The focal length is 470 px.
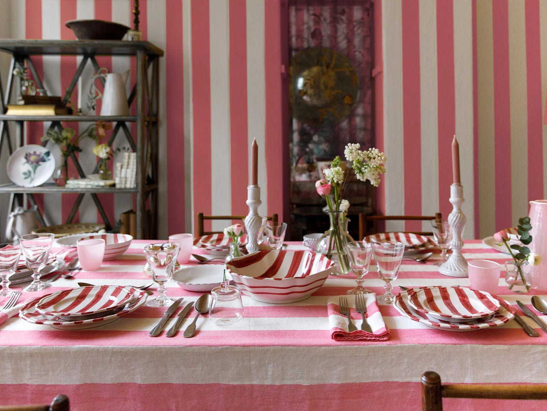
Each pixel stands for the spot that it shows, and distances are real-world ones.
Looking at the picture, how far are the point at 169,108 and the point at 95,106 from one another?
1.72 ft

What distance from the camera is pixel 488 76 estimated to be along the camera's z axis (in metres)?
3.16

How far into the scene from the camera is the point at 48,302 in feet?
3.75

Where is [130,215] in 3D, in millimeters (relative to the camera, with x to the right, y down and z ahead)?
(-967, 66, 3173)

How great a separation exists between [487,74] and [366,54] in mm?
851

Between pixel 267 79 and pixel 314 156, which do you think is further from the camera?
pixel 314 156

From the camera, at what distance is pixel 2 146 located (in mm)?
3260

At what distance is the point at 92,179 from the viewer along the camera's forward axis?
312cm

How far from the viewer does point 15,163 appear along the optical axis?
320cm

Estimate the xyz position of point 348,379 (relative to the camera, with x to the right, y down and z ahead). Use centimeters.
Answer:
(15, 35, 95)

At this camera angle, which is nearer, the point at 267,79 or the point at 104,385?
the point at 104,385

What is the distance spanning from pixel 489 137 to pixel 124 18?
8.76 ft

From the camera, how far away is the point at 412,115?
2932mm

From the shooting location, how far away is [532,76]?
3.14 m

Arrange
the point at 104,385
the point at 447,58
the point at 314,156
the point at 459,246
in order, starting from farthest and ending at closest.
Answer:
the point at 314,156 > the point at 447,58 > the point at 459,246 > the point at 104,385

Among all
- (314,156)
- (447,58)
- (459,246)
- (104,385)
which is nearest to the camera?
(104,385)

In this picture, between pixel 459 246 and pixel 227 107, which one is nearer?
pixel 459 246

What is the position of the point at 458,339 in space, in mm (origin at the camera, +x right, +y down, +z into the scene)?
(387, 280, 978)

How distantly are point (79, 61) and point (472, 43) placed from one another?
264 cm

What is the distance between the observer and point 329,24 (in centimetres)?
348

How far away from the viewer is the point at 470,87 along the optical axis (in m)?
2.88

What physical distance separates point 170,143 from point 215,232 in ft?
4.53

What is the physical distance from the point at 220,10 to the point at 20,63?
1.49 meters
